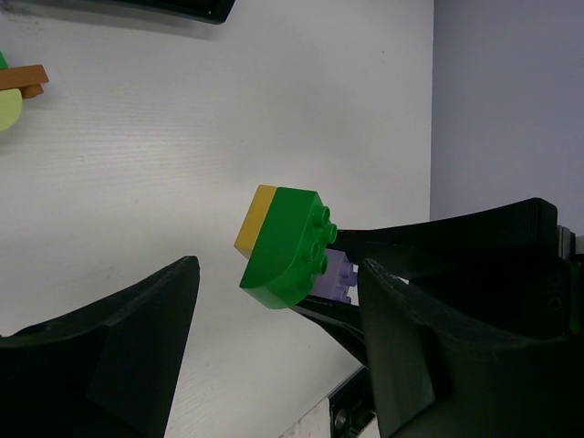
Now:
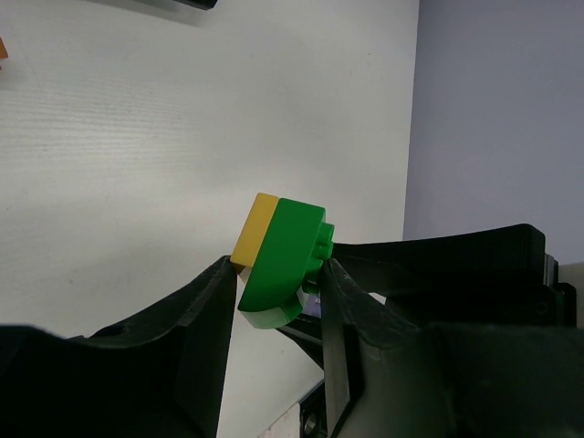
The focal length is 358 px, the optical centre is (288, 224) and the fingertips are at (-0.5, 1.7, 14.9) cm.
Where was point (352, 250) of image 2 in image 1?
[368, 235]
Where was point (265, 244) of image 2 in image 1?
[263, 228]
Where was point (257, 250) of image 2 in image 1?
[257, 235]
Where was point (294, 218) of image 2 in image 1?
[289, 203]
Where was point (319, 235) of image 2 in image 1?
[312, 217]
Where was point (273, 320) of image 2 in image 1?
[276, 298]
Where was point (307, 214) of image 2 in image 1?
[301, 199]
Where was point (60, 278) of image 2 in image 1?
[99, 274]
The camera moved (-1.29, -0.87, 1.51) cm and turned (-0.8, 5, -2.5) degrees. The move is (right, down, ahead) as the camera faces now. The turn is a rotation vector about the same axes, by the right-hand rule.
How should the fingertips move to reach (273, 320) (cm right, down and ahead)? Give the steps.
In image 1: (276, 298)
Lens distortion: small
With the camera's turn undone = (276, 298) rotated by (0.8, -5, 2.5) degrees = (242, 292)
Parallax in x = 242 − 273 = -31 px
Pixels from centre = 242 − 288 = -46 px
Depth = (focal length × move right − pixels from centre × move ahead) ÷ parallax = (358 × (-1.29) − (-46) × 1.51) ÷ (-31) = (-461.82 − (-69.46)) ÷ (-31) = -392.36 ÷ (-31) = 12.7 cm
Right of the camera = (x − centre x) × depth ÷ focal length = (273 − 288) × 12.7 ÷ 358 = -0.5 cm
Down from the camera = (y − centre y) × depth ÷ focal length = (320 − 224) × 12.7 ÷ 358 = 3.4 cm
Offset = (right, down, depth) − fingertips = (-0.5, 3.4, 12.7) − (-0.5, 1.7, 14.9) = (0.0, 1.7, -2.2) cm
If I closed now, would that point be between the fingertips? maybe
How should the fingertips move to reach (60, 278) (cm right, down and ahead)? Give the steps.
In image 1: (99, 274)
Lens distortion: small
With the camera's turn undone = (99, 274) rotated by (0.8, -5, 2.5) degrees = (55, 262)
Parallax in y = 262 − 278 = -16 px
Pixels from centre = 262 − 224 = 38 px
Depth = (focal length × move down − pixels from centre × move ahead) ÷ parallax = (358 × (-0.87) − 38 × 1.51) ÷ (-16) = (-311.46 − 57.38) ÷ (-16) = -368.84 ÷ (-16) = 23.1 cm
Right of the camera ≈ -14.9 cm
Down from the camera ≈ 3.5 cm
Offset = (right, down, depth) − fingertips = (-14.9, 3.5, 23.1) − (-0.5, 1.7, 14.9) = (-14.4, 1.8, 8.2) cm
If I closed now, would that point be between the fingertips? no
